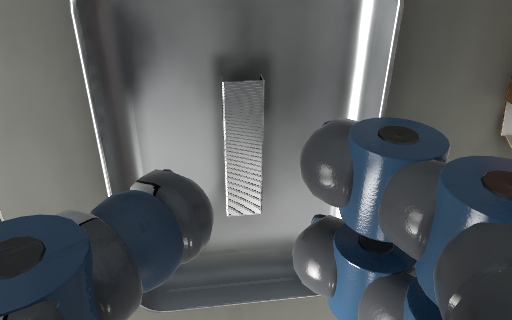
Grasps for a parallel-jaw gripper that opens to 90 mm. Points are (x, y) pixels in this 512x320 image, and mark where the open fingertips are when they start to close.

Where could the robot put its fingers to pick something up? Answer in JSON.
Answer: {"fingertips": [[191, 148], [293, 142]]}

